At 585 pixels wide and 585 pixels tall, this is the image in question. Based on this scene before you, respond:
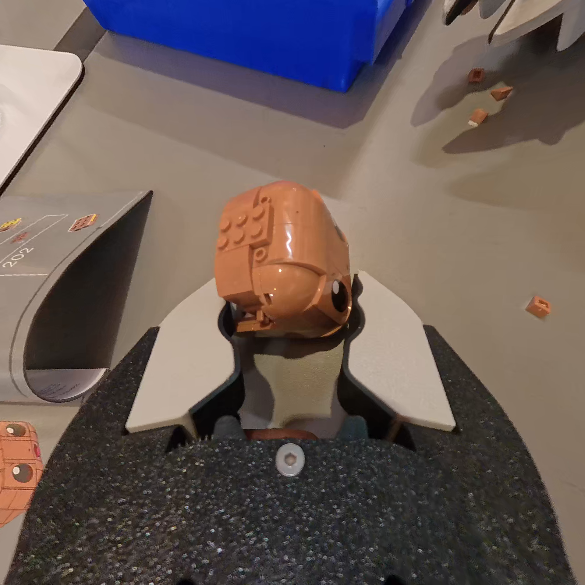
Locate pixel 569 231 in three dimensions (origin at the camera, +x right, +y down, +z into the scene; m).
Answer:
(0.160, -0.035, 0.141)

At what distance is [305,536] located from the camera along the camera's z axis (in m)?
0.04

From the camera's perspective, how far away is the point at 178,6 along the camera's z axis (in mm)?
187

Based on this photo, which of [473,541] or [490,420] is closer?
[473,541]

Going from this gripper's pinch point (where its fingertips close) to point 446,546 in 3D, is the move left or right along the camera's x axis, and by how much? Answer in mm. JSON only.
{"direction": "right", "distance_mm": 26}

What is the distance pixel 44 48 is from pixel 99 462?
0.41 metres

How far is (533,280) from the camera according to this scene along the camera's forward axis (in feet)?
0.45

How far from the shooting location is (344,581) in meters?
0.04

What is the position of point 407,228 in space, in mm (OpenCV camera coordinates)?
(72, -40, 154)

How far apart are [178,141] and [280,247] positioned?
17.6 cm

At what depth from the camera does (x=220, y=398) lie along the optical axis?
6.8 cm

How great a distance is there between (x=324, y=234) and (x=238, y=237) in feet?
0.11

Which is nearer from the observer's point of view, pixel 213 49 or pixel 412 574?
pixel 412 574

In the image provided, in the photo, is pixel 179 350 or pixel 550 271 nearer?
pixel 179 350

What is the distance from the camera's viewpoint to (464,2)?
0.12 m

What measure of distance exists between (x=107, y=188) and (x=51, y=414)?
15.9 centimetres

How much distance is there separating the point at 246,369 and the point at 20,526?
5.43 inches

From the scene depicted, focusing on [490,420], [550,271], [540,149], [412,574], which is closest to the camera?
[412,574]

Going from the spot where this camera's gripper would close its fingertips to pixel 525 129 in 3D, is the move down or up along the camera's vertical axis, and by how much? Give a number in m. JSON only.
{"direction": "up", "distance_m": 0.098}

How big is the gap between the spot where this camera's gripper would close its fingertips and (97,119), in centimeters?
23.1

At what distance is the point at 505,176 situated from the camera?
15.5 cm

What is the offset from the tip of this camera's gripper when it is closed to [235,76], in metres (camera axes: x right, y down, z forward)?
(-0.048, -0.174, 0.065)

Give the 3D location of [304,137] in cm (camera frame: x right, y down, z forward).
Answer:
(0.9, -11.5, 18.3)

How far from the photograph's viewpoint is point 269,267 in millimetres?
85

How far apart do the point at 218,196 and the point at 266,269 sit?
0.12 m

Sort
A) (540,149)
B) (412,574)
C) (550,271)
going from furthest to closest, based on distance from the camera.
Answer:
(540,149), (550,271), (412,574)

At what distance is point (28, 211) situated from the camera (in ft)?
0.58
